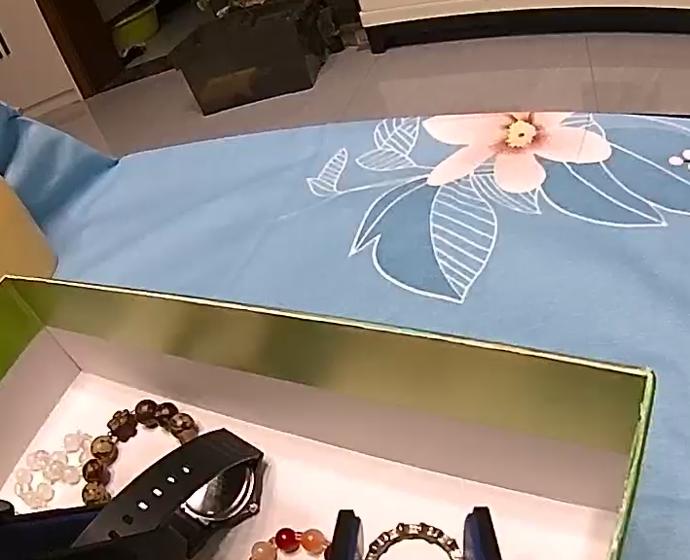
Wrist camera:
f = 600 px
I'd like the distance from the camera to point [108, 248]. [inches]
Approx. 15.4 inches.
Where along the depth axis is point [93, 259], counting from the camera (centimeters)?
Approx. 38.8 centimeters.
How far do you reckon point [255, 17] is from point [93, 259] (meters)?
Approx. 1.490 meters.
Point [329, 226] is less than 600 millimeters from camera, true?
Yes.
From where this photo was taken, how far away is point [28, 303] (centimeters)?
Approx. 26.2 centimeters.
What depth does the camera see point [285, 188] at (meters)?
Approx. 0.372 meters.
